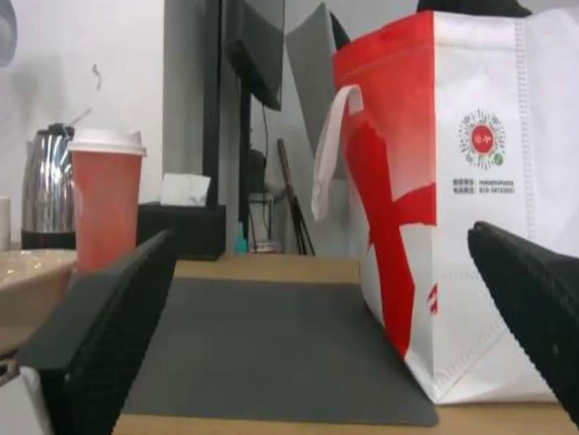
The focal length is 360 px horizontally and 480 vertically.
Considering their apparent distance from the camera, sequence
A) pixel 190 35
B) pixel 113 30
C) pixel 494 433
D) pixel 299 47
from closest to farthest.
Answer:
1. pixel 494 433
2. pixel 113 30
3. pixel 190 35
4. pixel 299 47

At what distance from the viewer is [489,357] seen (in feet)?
1.095

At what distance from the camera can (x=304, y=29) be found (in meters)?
1.869

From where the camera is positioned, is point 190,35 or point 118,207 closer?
point 118,207

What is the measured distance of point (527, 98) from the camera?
0.336m

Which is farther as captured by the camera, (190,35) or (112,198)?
(190,35)

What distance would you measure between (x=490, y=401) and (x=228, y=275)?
51.8 centimetres

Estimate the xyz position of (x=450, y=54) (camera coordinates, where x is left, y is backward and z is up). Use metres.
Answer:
(-0.157, -0.341, 0.119)

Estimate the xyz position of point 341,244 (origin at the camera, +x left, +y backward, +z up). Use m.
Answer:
(-0.515, -3.533, -0.194)

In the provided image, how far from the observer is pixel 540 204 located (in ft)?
1.079

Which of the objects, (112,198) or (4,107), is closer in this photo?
(112,198)

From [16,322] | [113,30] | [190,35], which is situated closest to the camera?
[16,322]

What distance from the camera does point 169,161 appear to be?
39.75 inches

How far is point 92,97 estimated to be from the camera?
0.960 meters

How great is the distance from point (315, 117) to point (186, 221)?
1361mm

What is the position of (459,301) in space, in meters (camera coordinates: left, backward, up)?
(-0.158, -0.333, -0.059)

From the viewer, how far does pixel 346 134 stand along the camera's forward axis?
434mm

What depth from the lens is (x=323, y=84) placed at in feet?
6.195

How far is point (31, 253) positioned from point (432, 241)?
52.5 centimetres

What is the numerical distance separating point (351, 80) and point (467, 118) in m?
0.129

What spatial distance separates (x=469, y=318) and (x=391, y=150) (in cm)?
14.1

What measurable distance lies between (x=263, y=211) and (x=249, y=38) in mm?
1179

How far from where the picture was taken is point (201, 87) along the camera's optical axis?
118.7cm
